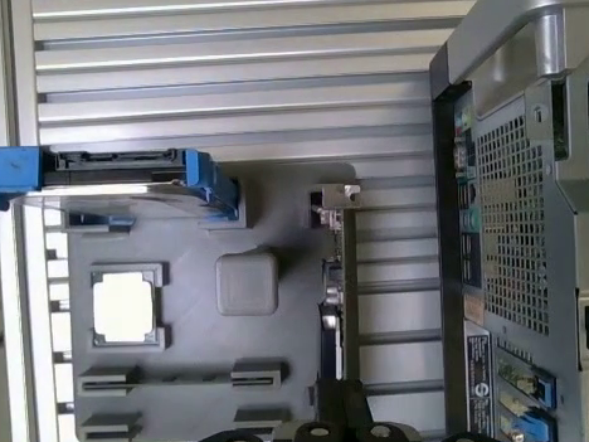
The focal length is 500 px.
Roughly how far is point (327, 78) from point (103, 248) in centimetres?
21.2

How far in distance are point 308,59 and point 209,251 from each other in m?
0.163

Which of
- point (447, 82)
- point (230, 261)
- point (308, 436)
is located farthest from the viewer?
point (447, 82)

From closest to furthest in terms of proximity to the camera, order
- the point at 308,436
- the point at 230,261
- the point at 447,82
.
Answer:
the point at 308,436
the point at 230,261
the point at 447,82

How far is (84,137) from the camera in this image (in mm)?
384

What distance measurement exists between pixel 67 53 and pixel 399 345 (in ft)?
1.110

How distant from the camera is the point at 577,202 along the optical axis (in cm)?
21.1

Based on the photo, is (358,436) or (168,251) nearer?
(358,436)

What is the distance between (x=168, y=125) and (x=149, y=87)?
32 mm

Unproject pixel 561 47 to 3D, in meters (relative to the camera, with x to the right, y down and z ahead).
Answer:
(0.115, -0.075, 0.213)

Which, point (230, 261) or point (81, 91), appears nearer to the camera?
point (230, 261)

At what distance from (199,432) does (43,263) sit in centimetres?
17.5

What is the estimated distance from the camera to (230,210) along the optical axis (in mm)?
332

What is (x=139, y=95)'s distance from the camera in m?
0.385

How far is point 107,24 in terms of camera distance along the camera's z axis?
15.20 inches

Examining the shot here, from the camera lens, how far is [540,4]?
0.213 meters

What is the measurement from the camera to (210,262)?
0.372 m

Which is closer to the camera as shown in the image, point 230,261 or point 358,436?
point 358,436

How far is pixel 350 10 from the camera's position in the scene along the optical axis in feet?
1.258

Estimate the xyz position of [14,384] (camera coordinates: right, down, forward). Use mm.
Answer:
(-216, 126, 379)

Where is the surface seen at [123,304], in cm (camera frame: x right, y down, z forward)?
(-12.3, 6.0, 35.8)

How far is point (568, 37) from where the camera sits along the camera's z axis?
0.696 feet

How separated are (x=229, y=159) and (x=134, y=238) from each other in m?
0.093
